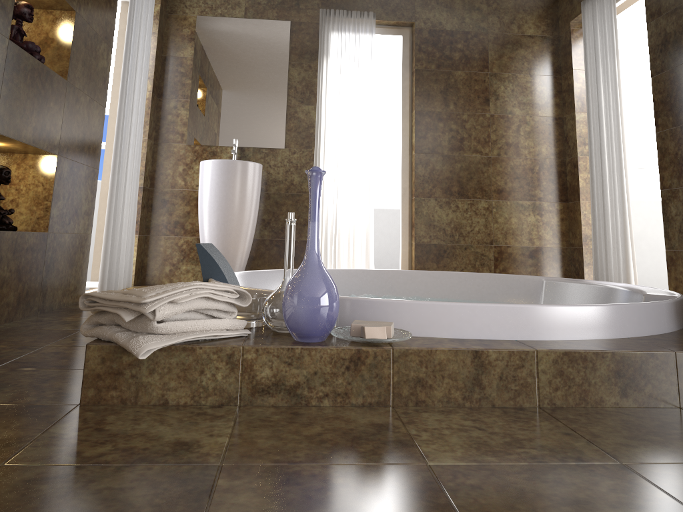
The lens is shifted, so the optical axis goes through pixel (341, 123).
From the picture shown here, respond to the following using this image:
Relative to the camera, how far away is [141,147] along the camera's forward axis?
12.9 ft

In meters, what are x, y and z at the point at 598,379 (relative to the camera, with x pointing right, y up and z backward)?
(0.59, -0.59, -1.32)

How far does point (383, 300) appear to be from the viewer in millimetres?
1495

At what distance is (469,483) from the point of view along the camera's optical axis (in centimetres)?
87

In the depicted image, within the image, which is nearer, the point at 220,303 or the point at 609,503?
the point at 609,503

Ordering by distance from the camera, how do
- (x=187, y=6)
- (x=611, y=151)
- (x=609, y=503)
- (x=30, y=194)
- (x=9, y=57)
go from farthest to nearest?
(x=187, y=6)
(x=611, y=151)
(x=30, y=194)
(x=9, y=57)
(x=609, y=503)

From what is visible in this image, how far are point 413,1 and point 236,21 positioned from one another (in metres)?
1.51

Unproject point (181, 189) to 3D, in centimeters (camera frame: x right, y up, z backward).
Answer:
(-123, -51, -446)

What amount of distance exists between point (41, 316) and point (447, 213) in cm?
300

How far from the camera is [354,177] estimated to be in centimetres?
455

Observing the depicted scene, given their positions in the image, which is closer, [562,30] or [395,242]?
[562,30]

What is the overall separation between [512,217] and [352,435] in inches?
150

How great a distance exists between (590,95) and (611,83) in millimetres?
327

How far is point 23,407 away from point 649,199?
14.2ft

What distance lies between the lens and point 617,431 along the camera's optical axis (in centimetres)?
114

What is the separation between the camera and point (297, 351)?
50.2 inches

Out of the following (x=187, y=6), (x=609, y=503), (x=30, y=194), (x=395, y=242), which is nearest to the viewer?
(x=609, y=503)

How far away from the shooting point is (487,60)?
4886 mm

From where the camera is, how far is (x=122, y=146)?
354 centimetres

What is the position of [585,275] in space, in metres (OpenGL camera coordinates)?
(1.86, -1.16, -4.39)

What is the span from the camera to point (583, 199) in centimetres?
451

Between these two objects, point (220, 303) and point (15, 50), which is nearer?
point (220, 303)

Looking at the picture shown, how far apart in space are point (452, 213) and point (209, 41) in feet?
7.89
